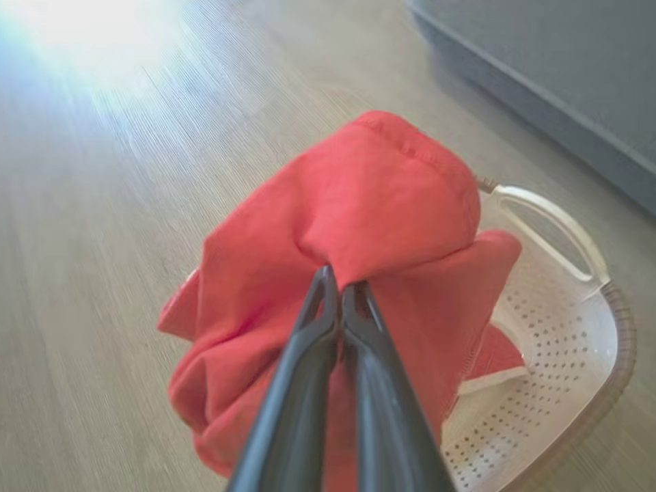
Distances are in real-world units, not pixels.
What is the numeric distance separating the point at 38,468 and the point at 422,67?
33.41 inches

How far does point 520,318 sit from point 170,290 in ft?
1.58

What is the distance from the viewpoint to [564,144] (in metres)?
0.38

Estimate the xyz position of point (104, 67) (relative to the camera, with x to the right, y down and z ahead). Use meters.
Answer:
(-0.524, -0.419, 0.787)

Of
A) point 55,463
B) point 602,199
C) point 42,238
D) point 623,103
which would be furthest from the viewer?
point 42,238

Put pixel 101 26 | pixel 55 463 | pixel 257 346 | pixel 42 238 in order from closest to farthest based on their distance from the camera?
pixel 257 346, pixel 55 463, pixel 42 238, pixel 101 26

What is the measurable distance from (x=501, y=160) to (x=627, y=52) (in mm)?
222

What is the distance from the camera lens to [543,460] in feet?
0.72

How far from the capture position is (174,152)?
626 millimetres

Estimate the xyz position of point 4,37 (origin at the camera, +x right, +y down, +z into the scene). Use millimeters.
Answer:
(-969, -624, 983)

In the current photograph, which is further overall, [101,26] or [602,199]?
[101,26]

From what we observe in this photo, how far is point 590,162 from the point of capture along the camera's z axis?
1.170 ft

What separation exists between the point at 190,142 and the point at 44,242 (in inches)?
12.67

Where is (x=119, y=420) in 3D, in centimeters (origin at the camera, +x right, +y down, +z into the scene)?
(-28.2, 23.7, 47.0)

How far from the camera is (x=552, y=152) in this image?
1.483 ft

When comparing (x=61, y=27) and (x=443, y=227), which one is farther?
(x=61, y=27)

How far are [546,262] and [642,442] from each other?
0.761ft

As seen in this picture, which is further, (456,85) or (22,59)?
(22,59)

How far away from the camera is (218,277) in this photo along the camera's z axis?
4.64 inches

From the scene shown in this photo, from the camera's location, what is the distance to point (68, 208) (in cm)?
64.3

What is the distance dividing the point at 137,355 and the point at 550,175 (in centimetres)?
63.8

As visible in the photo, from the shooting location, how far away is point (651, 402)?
324 millimetres

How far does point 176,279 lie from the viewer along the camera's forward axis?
52.6 cm
